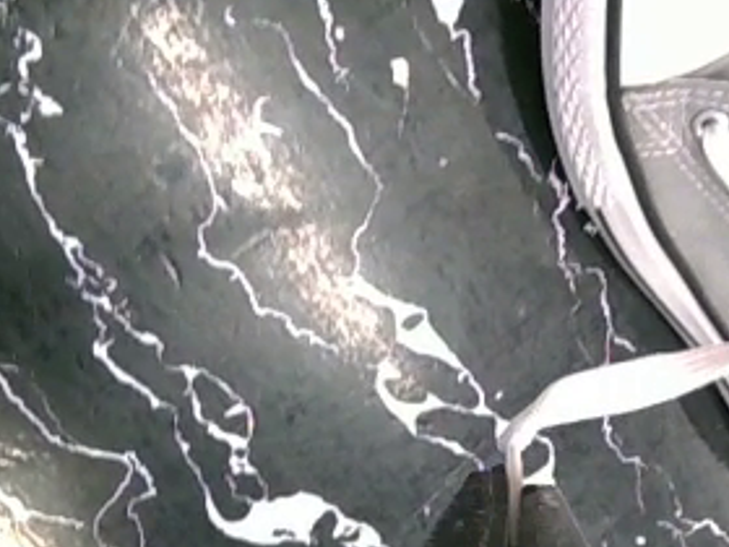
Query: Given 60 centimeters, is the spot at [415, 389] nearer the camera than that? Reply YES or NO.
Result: YES
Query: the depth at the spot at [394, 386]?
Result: Its depth is about 28.2 centimeters.
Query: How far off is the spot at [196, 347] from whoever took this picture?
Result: Estimated at 25.9 centimeters.
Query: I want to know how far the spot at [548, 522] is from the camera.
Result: It's roughly 12.0 centimeters from the lens.
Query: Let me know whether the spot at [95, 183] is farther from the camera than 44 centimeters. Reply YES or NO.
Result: NO
